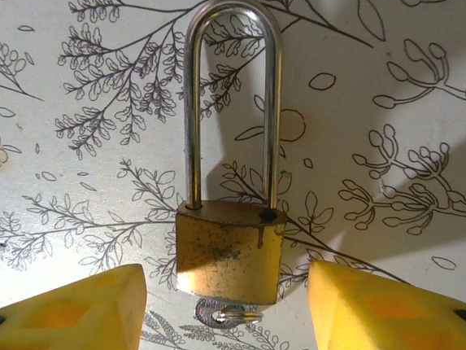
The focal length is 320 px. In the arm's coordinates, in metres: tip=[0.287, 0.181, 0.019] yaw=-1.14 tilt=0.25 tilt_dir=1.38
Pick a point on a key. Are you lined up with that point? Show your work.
Key: pixel (214, 314)
Where the gripper would land: (226, 278)
Error right in the picture ≈ -0.006 m
Error up in the picture ≈ -0.023 m
Picture right, in the arm's axes = (cos(yaw), sin(yaw)) = (cos(-1.14), sin(-1.14)) = (0.418, -0.909)
Picture up, in the arm's axes = (-sin(yaw), cos(yaw)) = (0.909, 0.418)
Move = error right × picture right + error up × picture up = -0.006 × (0.418, -0.909) + (-0.023) × (0.909, 0.418) = (-0.023, -0.004) m
Goal = tip + move = (0.287, 0.181) + (-0.023, -0.004) = (0.264, 0.177) m
Length of the move = √((-0.023)² + (-0.004)²) = 0.023 m
Lined up (within 0.02 m)? 0.023 ≥ 0.02, so no
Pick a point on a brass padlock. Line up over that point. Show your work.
Brass padlock: pixel (230, 249)
Where the gripper would land: (226, 278)
Error right in the picture ≈ 0.001 m
Error up in the picture ≈ 0.013 m
Picture right, in the arm's axes = (cos(yaw), sin(yaw)) = (cos(-1.14), sin(-1.14)) = (0.418, -0.909)
Picture up, in the arm's axes = (-sin(yaw), cos(yaw)) = (0.909, 0.418)
Move = error right × picture right + error up × picture up = 0.001 × (0.418, -0.909) + 0.013 × (0.909, 0.418) = (0.012, 0.005) m
Goal = tip + move = (0.287, 0.181) + (0.012, 0.005) = (0.299, 0.186) m
Length of the move = √(0.012² + 0.005²) = 0.013 m
Lined up before the move (within 0.02 m)? 0.013 < 0.02, so yes
